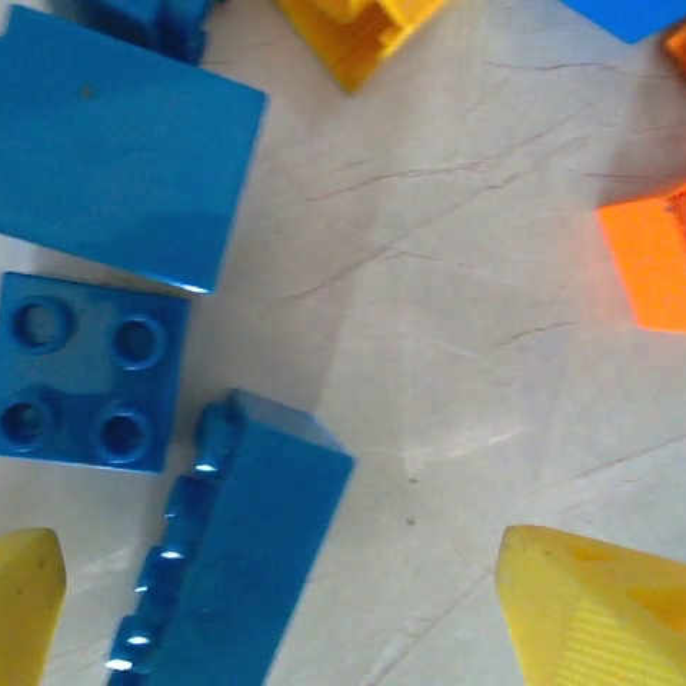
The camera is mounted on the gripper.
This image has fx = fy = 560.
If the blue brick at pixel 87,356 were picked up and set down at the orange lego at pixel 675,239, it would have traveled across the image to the right.
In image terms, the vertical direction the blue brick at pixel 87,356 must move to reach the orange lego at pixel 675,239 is up.
